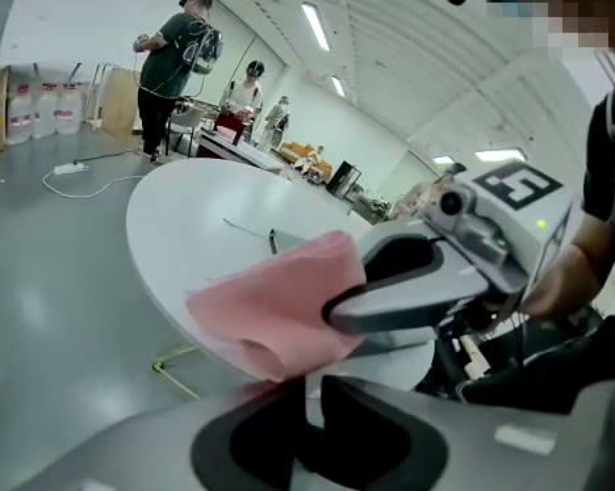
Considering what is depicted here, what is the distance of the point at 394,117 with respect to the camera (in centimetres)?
454.7

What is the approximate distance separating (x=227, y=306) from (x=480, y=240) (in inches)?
6.64

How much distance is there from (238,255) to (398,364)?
198 millimetres

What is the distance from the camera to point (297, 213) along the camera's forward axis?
0.37 meters

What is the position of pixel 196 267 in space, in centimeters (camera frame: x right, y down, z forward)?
(-8.9, 1.5, 14.6)

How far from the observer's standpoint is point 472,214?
0.12 meters

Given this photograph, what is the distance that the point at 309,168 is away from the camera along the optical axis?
5940mm

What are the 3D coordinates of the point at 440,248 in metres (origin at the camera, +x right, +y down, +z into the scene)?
(0.098, 0.000, 0.130)

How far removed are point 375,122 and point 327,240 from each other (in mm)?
6613

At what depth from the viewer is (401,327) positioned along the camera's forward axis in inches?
4.30

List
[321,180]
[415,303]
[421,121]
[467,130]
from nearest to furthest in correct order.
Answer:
[415,303]
[467,130]
[421,121]
[321,180]

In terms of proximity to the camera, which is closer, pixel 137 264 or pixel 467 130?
pixel 137 264

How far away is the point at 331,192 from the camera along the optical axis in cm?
592.1

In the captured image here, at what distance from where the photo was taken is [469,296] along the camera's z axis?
3.83 inches

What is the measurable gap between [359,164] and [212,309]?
6.43 meters

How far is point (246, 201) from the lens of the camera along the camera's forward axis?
0.29 meters

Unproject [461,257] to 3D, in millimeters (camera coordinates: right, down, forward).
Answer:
(109, 6, 118)

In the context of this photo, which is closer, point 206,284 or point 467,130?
point 206,284

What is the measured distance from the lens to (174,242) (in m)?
0.15

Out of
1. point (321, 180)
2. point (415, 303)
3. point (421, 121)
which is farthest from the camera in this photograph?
point (321, 180)

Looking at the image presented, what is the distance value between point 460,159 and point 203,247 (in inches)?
223.82

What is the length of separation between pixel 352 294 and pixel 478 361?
46.90 inches

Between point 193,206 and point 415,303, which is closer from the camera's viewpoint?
point 415,303
